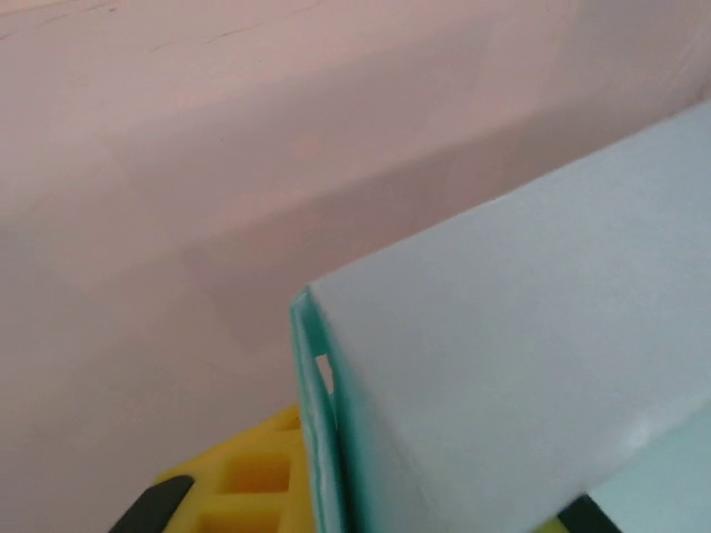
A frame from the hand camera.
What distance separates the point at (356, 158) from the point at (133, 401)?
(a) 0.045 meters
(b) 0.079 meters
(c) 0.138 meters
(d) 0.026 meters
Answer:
(c) 0.138 meters
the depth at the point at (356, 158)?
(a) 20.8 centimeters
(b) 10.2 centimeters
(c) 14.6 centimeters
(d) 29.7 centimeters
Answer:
(a) 20.8 centimeters
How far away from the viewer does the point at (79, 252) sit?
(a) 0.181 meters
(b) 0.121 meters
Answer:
(a) 0.181 meters
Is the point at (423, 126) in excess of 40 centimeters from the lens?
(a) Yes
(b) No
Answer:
(b) No
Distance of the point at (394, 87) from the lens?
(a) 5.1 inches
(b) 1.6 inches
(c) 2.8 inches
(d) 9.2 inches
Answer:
(d) 9.2 inches
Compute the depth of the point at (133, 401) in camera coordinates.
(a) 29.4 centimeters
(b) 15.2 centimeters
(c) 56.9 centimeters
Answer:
(b) 15.2 centimeters
